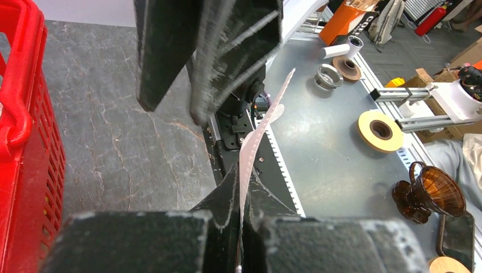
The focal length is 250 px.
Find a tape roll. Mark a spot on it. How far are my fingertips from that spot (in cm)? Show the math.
Where the fingertips would meet: pixel (242, 167), depth ≈ 14.9 cm
Tape roll: pixel (380, 132), depth ≈ 63.1 cm
Forward = object depth − fingertip depth = 63.1 − 14.9 = 48.2 cm
Right of the fingertips ≈ 35.2 cm
Down from the fingertips ≈ -3.1 cm
Total distance = √(forward² + right² + down²) = √(48.2² + 35.2² + (-3.1)²) = 59.8 cm
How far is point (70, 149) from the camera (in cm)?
38.5
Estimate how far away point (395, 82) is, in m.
2.275
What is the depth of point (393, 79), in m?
2.326
